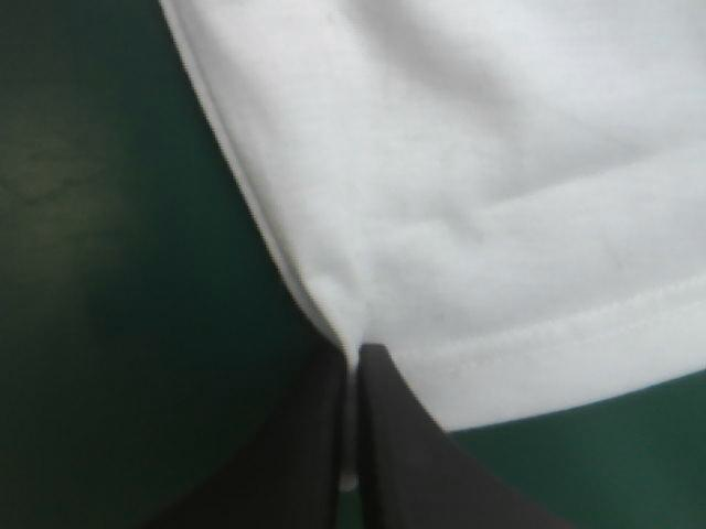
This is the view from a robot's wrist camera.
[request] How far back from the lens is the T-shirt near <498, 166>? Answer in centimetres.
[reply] 11.6
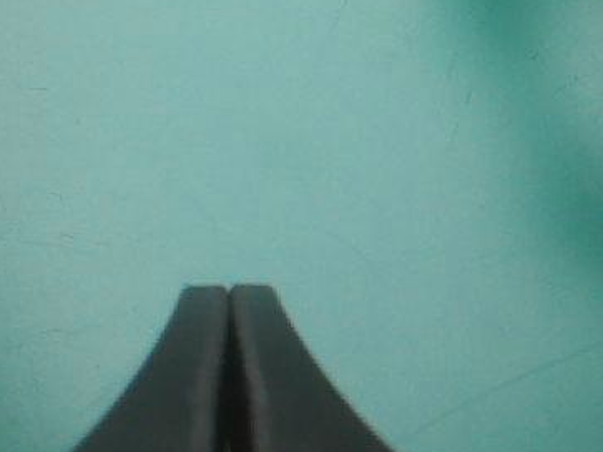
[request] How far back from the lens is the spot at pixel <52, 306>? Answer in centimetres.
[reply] 34.7
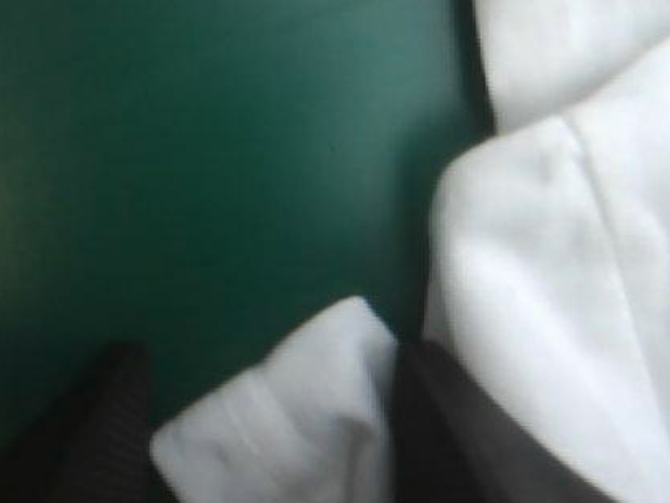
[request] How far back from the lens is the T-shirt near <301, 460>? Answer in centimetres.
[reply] 11.7
